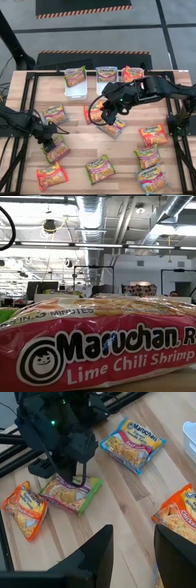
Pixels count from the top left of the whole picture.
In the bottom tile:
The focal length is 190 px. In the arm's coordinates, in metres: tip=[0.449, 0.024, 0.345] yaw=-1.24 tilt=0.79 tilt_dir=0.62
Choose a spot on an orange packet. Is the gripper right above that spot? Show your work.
Orange packet: pixel (194, 516)
Where the gripper would land: (165, 567)
Error right in the image ≈ 0.069 m
Error up in the image ≈ 0.097 m
Image right, in the arm's axes = (cos(yaw), sin(yaw)) = (cos(-1.24), sin(-1.24)) = (0.325, -0.946)
Image up, in the arm's axes = (-sin(yaw), cos(yaw)) = (0.946, 0.325)
Move = error right × image right + error up × image up = 0.069 × (0.325, -0.946) + 0.097 × (0.946, 0.325) = (0.114, -0.034) m
Target = tip + move = (0.449, 0.024) + (0.114, -0.034) = (0.563, -0.010) m
Length of the move = √(0.114² + (-0.034)²) = 0.119 m
Lined up (within 0.02 m)? 0.119 ≥ 0.02, so no
